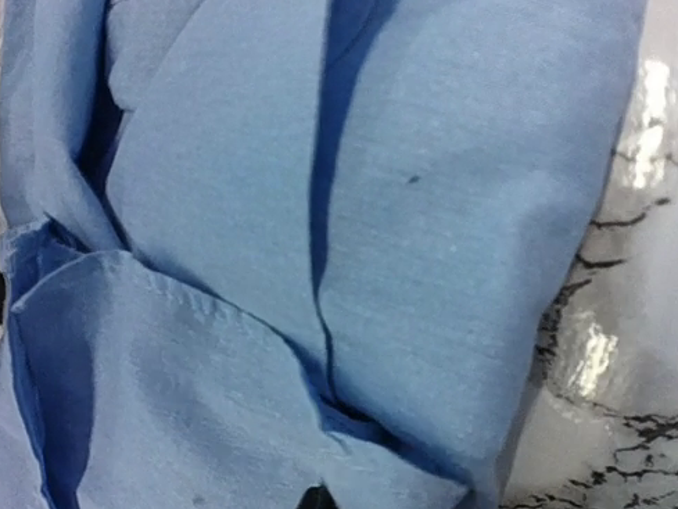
<question>For this image, determine the depth of the spot at (142,161).</question>
<answer>13.3 cm</answer>
<question>Which of the two, the spot at (323,296) or the spot at (588,133), is further from the camera?</question>
<answer>The spot at (323,296)</answer>
<question>How far is the spot at (616,322) away from the spot at (535,126)?</question>
<answer>3.6 cm</answer>
<question>Measure the straight-line distance from the spot at (520,183) to the spot at (671,81).</question>
<answer>3.4 cm</answer>
<question>At what distance from the camera does the spot at (535,126) appear?</question>
<answer>7.4 cm</answer>
